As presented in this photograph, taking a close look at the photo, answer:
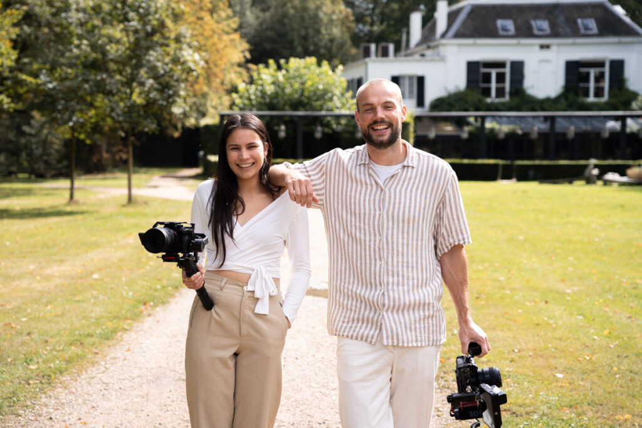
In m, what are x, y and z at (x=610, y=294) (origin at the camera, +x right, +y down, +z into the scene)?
(4.21, 1.18, 9.48)

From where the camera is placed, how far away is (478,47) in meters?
38.0

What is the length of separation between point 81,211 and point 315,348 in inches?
552

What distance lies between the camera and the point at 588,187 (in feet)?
81.7

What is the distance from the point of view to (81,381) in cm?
600

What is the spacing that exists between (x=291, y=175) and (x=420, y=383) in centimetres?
123

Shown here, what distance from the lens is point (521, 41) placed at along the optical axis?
37.8 metres

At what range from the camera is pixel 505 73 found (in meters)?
38.6

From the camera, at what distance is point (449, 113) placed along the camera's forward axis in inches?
1281

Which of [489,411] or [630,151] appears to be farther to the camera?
[630,151]

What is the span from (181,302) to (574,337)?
507 cm

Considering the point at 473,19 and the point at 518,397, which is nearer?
the point at 518,397

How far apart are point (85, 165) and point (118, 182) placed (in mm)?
5943

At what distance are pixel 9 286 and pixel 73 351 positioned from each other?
3.94 meters

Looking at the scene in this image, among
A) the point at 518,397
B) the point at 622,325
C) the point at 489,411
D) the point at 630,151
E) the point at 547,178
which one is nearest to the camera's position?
the point at 489,411

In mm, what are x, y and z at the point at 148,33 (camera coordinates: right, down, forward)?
(-5049, -5297, 19109)

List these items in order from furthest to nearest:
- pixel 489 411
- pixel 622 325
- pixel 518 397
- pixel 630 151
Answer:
1. pixel 630 151
2. pixel 622 325
3. pixel 518 397
4. pixel 489 411

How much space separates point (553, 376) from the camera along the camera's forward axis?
6133mm

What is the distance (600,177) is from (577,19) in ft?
45.7

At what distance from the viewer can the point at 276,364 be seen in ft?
10.9

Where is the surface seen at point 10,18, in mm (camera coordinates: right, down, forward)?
(-8039, -5072, 16891)

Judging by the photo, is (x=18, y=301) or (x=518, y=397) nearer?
(x=518, y=397)

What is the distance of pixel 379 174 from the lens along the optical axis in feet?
11.0
